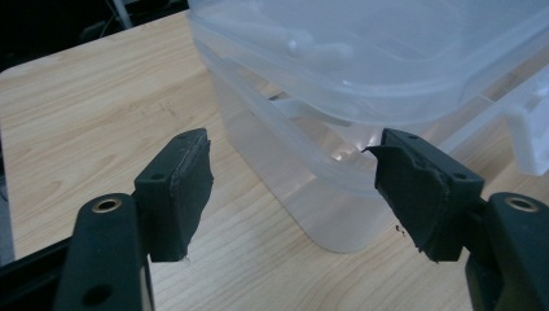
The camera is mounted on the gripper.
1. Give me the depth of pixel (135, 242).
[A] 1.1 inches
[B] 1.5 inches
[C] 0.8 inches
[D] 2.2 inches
D
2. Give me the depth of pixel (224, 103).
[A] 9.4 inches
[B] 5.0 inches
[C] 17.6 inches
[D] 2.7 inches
A
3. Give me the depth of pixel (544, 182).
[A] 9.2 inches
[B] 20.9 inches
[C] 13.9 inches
A
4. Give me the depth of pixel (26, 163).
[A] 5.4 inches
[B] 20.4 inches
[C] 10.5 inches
C
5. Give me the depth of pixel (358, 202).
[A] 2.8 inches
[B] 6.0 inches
B
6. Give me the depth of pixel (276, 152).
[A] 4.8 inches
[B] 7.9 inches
B
